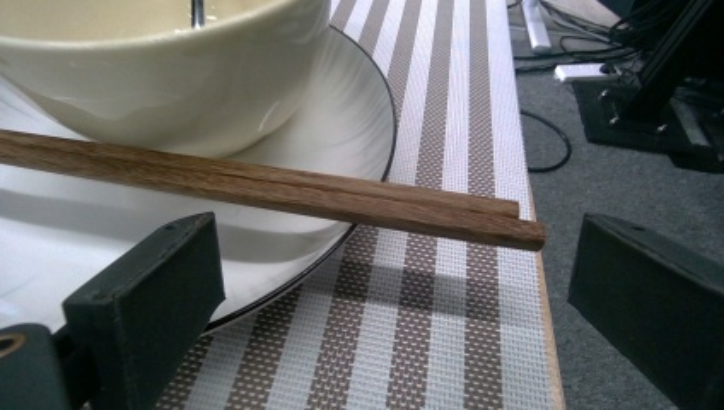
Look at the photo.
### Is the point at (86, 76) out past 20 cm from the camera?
no

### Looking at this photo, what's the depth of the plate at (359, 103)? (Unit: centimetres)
16.1 cm

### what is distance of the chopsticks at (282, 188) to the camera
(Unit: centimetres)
10.7 cm

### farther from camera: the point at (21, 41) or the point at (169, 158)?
the point at (169, 158)

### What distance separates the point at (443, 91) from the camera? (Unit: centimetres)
20.1 cm

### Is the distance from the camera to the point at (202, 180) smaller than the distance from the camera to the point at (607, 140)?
yes

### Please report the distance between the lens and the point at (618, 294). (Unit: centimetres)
7.5 cm

